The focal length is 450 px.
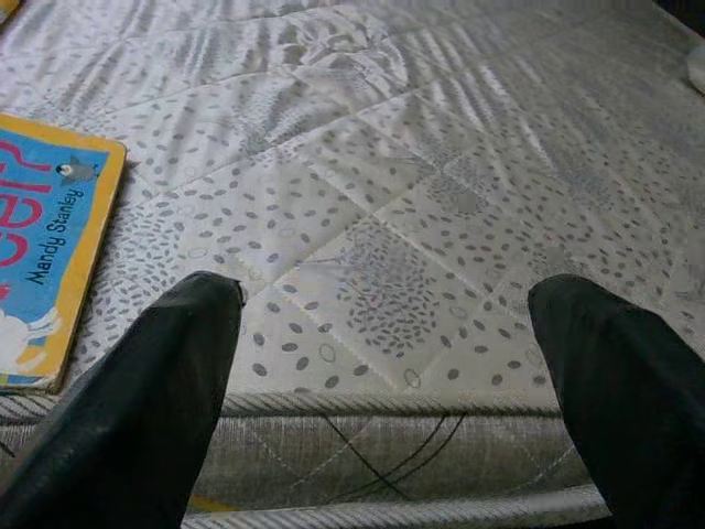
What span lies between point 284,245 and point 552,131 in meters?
0.361

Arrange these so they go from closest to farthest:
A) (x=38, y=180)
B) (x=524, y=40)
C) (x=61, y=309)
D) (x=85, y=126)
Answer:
(x=61, y=309), (x=38, y=180), (x=85, y=126), (x=524, y=40)

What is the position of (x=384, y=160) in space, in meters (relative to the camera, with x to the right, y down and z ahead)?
(0.027, -0.084, 0.374)

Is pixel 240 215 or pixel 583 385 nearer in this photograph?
pixel 583 385

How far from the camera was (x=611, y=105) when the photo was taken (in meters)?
0.604

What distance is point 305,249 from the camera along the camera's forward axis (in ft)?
0.942

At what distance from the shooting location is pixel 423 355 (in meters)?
0.258

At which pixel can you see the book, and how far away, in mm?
(44, 254), 228 mm

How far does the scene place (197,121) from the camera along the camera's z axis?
346 mm

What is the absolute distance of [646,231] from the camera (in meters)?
0.406

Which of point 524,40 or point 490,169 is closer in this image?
point 490,169

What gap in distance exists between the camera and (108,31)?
1.317ft

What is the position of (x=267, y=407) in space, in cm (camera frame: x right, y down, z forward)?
(-4.2, 7.0, 21.7)

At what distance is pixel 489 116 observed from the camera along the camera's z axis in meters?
0.480

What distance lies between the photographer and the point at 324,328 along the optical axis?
0.253 m

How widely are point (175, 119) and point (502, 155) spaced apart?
29.3 cm

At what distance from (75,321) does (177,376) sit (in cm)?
18.2
